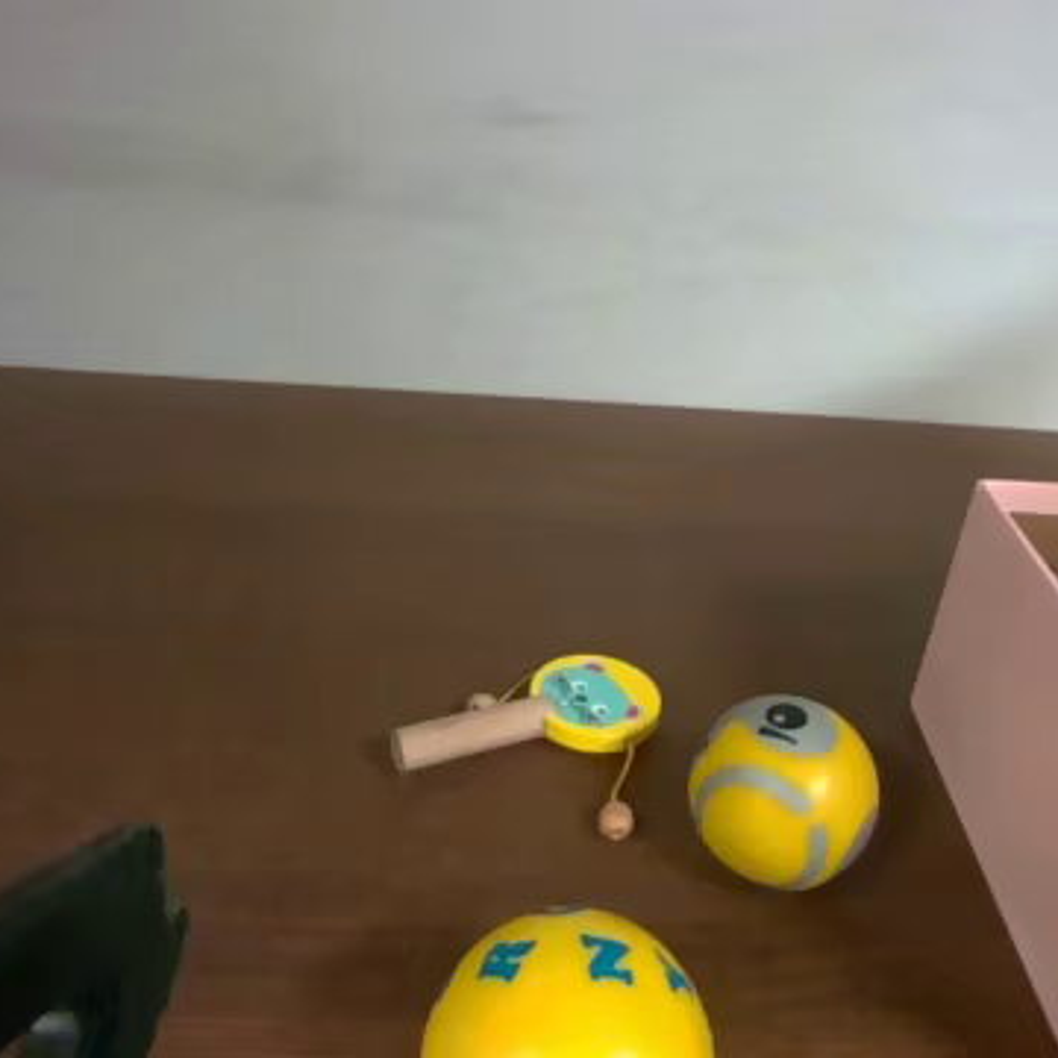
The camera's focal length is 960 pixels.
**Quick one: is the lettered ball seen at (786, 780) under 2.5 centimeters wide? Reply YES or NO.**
NO

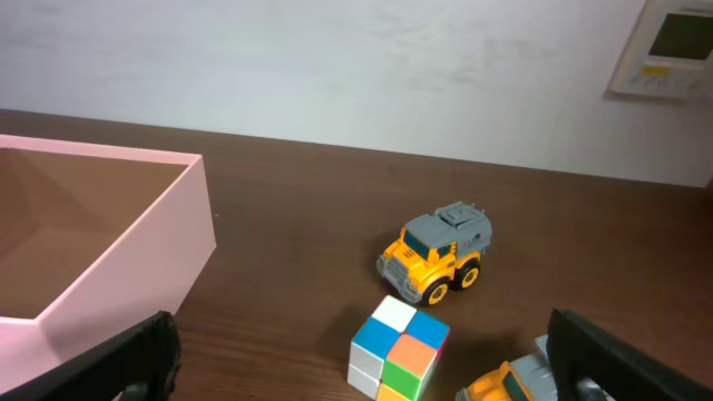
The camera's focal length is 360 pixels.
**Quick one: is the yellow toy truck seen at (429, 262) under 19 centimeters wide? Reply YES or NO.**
YES

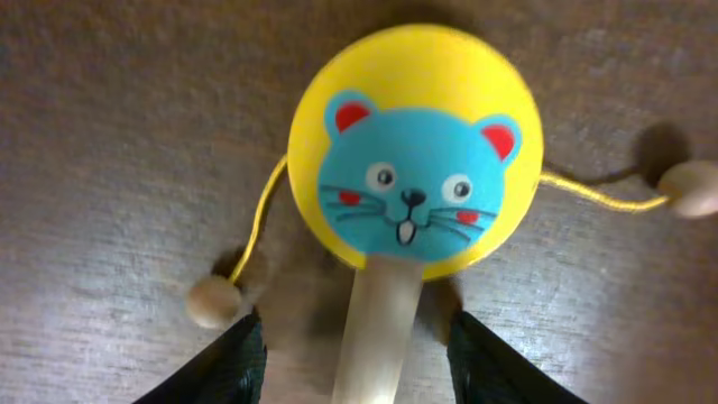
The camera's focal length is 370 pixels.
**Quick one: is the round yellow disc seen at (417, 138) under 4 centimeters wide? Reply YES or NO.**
NO

